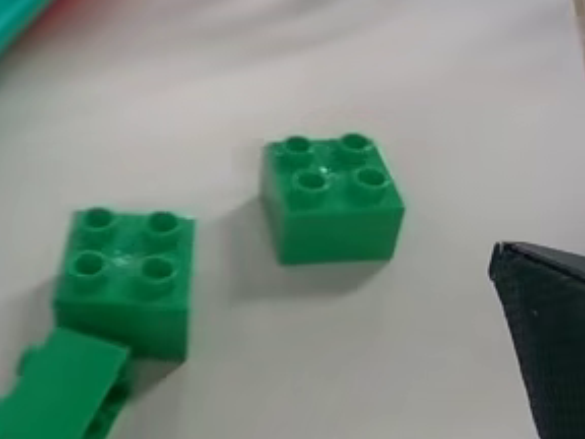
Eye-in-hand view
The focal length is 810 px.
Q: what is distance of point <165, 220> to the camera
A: 0.206 m
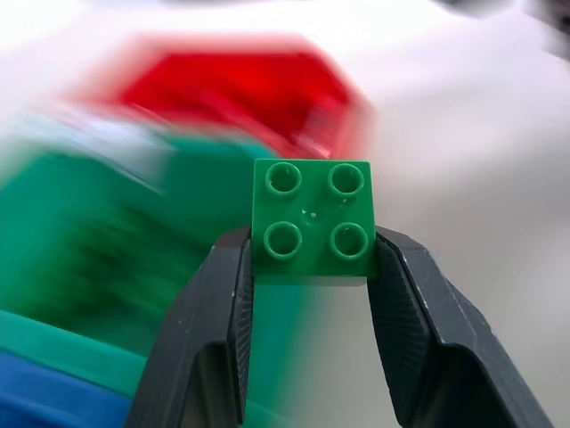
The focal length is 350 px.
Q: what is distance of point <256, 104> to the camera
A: 0.284 m
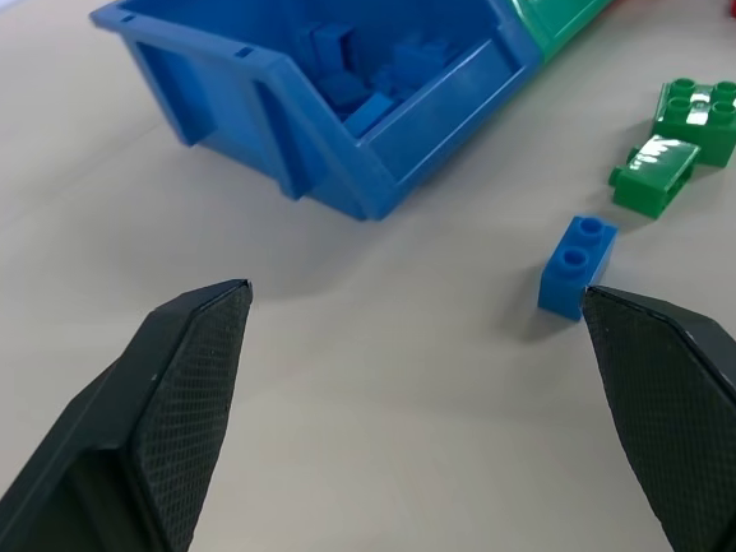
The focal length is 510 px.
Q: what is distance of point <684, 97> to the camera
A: 0.218 m
